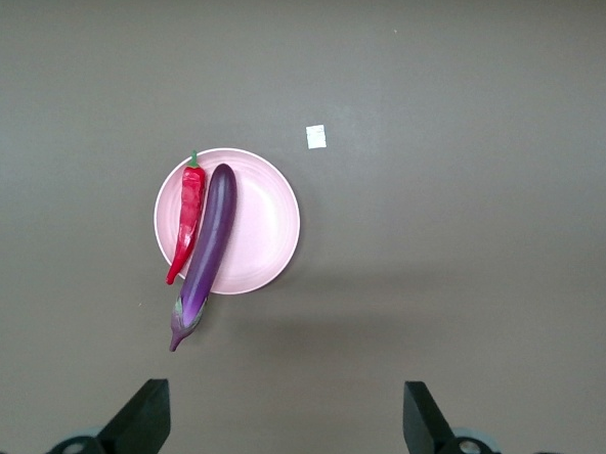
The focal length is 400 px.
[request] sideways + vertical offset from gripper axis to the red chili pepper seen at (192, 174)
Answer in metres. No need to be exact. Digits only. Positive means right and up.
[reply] (-0.15, 0.12)
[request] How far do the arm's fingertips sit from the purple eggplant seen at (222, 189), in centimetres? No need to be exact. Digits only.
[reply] 37
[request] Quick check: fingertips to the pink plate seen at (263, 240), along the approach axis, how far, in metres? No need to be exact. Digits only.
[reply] 0.39
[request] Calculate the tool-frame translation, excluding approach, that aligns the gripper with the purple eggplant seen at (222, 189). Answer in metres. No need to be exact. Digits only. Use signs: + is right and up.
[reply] (-0.10, 0.10)
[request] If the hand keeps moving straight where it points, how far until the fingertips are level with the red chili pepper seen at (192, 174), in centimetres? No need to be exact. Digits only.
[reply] 36
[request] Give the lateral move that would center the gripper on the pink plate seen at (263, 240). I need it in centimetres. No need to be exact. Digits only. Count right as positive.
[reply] -6
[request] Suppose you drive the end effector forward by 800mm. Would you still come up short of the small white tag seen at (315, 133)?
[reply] no
